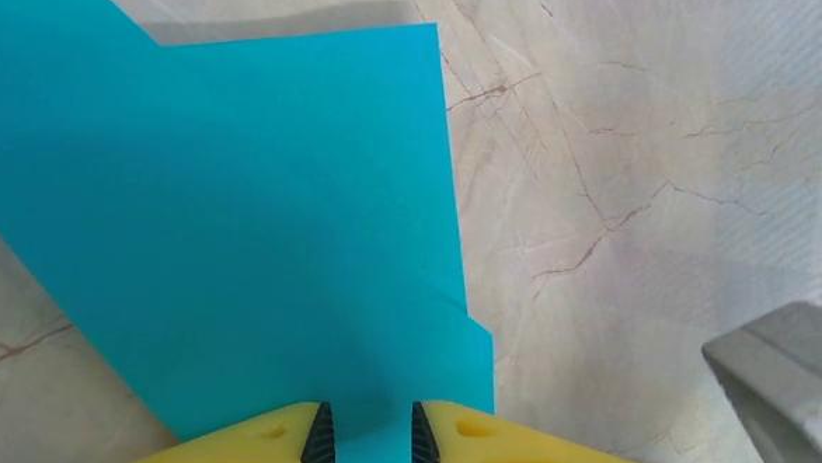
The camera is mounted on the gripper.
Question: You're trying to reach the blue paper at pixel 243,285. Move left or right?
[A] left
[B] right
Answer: [A]

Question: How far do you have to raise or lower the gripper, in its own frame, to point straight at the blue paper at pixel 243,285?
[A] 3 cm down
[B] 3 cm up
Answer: [B]

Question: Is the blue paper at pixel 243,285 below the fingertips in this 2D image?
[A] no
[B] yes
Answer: [A]

